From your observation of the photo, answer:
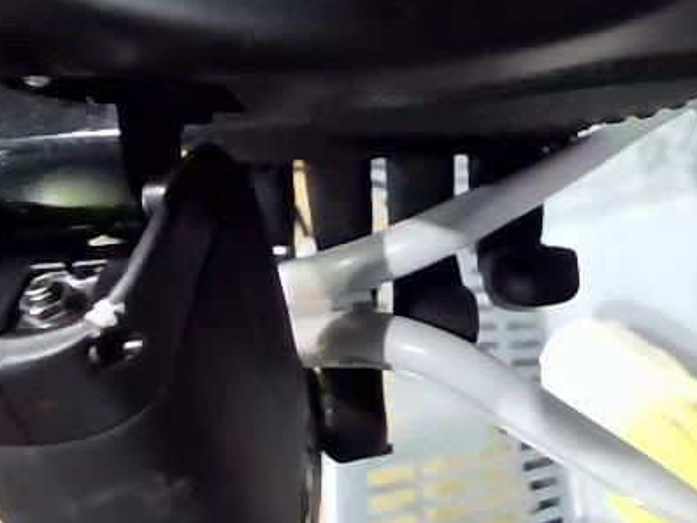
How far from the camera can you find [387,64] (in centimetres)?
5.3

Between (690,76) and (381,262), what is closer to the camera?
(690,76)

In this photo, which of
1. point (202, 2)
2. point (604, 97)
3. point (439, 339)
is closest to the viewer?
point (202, 2)

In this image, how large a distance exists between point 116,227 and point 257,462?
3.4 centimetres

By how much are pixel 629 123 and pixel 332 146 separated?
66 millimetres

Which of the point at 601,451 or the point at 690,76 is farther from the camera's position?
the point at 601,451

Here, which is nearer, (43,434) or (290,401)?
(43,434)

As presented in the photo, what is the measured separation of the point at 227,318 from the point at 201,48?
0.03 metres

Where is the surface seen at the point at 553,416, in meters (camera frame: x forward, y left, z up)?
(0.110, -0.040, -0.030)

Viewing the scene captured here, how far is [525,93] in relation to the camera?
0.06 meters

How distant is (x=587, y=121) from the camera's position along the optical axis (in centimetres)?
7.8

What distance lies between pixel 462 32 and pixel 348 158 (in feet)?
0.14

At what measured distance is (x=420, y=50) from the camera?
0.05m

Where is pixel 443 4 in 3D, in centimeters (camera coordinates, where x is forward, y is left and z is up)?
(5.0, -0.9, 2.5)

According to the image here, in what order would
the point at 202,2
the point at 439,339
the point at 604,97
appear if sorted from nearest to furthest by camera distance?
the point at 202,2
the point at 604,97
the point at 439,339

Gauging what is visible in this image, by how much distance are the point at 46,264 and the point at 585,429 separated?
0.344 ft

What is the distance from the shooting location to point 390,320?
0.334ft

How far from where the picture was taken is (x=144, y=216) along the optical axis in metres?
0.06

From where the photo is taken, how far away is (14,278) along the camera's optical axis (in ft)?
0.20

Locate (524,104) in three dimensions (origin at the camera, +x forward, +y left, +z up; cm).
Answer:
(6.7, -2.2, 2.0)

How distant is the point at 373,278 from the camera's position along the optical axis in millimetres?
103

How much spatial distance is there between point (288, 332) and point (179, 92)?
39mm

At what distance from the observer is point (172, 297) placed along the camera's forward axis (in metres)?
0.05
